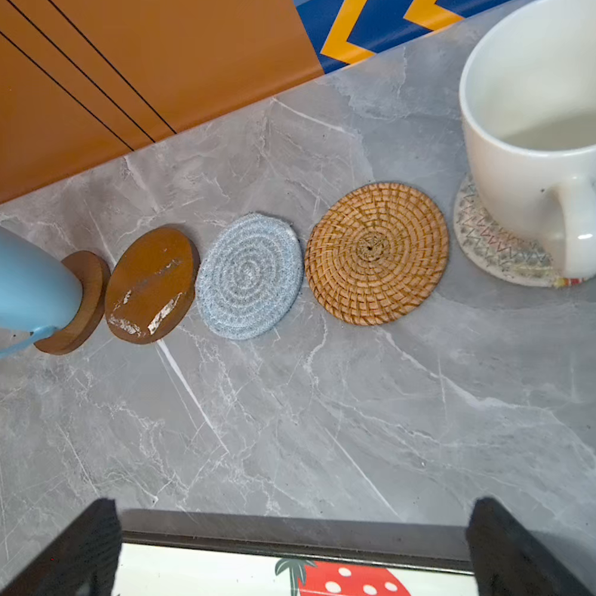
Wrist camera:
Tell me the sideways distance I'd have to cover to line up with the tan woven round. (Unit: inches)
Answer: My estimate is 2.4in right.
Relative to the gripper's current aim, how far over and up or down is the white cup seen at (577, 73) in inches?
Answer: Translate 5.5in right and 3.4in up.
lateral delta fingertips to the grey woven coaster seen at (251, 275)
(Unit: inches)
Answer: Something like 1.5in left.
The distance from the gripper fingertips to the bare brown coaster seen at (151, 282) is what in inches?
Answer: Close to 12.7in.
Along the gripper's pointing direction, would the grey woven coaster seen at (251, 275) lie beyond a 20in advance? Answer yes or no.
Answer: No.
